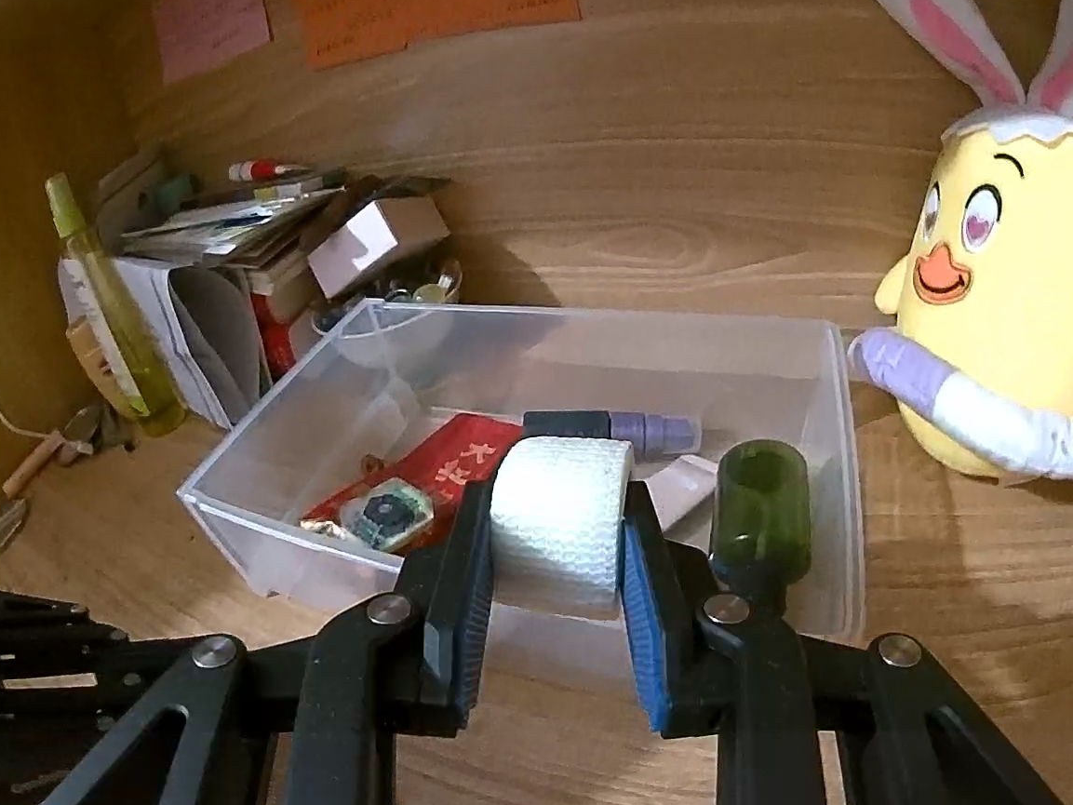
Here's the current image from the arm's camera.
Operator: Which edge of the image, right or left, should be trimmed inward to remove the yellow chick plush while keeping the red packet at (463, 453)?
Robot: Right
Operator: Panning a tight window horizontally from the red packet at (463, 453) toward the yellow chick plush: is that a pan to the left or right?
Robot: Right
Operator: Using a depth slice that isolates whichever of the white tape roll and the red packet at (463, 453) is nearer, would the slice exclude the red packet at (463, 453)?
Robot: Yes
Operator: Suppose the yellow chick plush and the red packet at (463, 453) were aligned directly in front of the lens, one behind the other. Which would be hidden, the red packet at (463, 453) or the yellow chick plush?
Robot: The red packet
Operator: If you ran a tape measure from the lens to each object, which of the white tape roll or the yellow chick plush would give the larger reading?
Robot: The yellow chick plush
